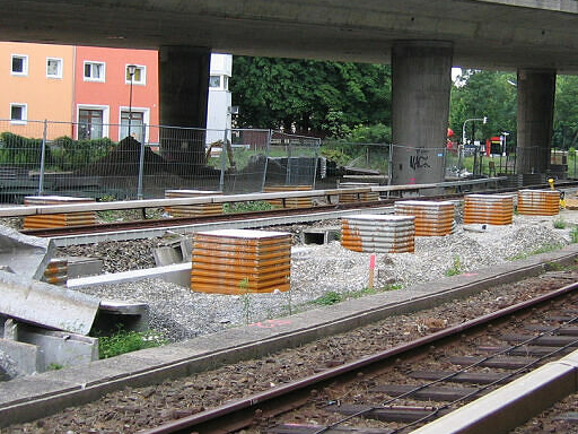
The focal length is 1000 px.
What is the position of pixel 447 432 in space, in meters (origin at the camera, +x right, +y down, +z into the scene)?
(0.99, 1.34, 6.20)

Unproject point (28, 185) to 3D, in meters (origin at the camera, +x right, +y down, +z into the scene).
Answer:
(-6.81, -0.82, 27.30)

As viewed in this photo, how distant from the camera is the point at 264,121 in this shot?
76.3m

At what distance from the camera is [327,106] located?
74.6 m

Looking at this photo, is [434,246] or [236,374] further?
[434,246]

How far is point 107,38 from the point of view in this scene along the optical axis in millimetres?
42124

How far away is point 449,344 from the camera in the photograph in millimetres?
10805

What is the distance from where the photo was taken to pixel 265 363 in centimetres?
1005

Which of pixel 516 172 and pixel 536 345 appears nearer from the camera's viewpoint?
pixel 536 345

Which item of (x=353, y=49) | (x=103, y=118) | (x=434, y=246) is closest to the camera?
(x=434, y=246)

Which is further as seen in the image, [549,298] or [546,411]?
[549,298]

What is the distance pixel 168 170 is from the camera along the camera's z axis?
32404mm

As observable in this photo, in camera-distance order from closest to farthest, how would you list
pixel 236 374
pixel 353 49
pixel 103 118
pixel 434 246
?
pixel 236 374 < pixel 434 246 < pixel 353 49 < pixel 103 118

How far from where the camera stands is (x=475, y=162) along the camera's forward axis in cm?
5136

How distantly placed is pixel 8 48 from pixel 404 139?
3243 centimetres

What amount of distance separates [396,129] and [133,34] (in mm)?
10868

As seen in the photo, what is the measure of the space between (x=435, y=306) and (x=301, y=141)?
97.9 feet

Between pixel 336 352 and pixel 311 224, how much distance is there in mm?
14702

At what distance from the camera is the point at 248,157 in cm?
3437

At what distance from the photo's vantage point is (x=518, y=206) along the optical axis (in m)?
33.1

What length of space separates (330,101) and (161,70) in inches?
1252

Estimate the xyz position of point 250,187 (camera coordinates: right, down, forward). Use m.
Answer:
(-1.26, -0.98, 33.30)

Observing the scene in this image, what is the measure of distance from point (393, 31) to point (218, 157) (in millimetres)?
8204
